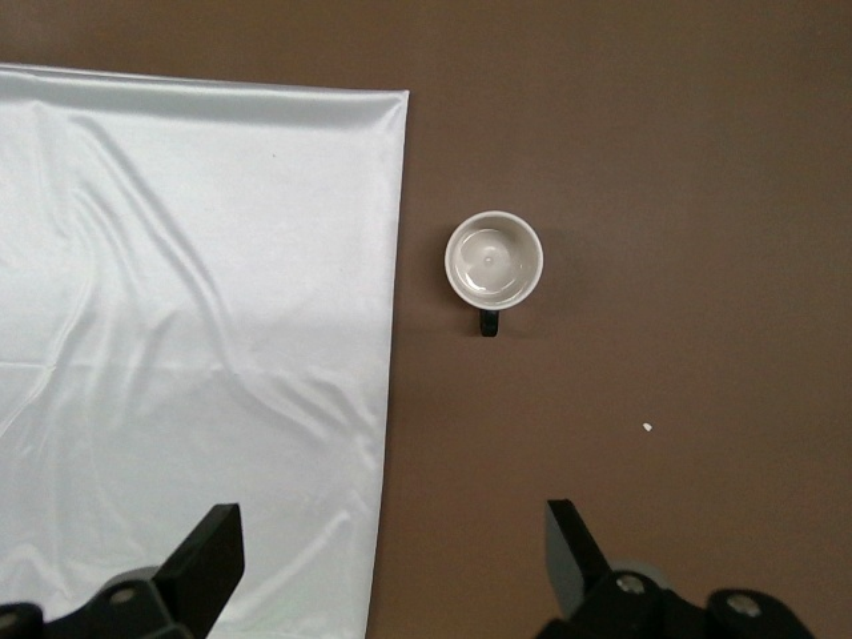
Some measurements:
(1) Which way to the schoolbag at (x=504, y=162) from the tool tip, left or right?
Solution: not found
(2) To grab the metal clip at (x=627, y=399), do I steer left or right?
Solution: not visible
(3) Point to a mug, then give the depth in cm.
Solution: (x=494, y=260), 58 centimeters
